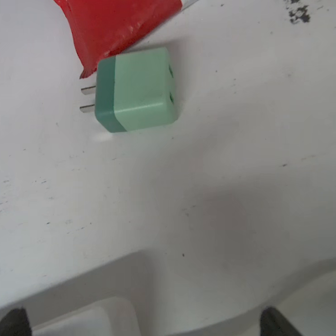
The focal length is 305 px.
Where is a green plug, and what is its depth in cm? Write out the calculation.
Position in the image: (136, 90)
Opposite edges: (95, 97), (174, 84)
Span in pixels = √((174 - 95)² + (97 - 84)²) = 80 px
Real span ≈ 4.8 cm
Distance from the camera = focal length × real span / span in pixels = 305 × 4.8 / 80 = 18.3 cm
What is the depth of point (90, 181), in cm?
19.7
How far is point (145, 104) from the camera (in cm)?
17.1
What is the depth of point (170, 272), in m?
0.16
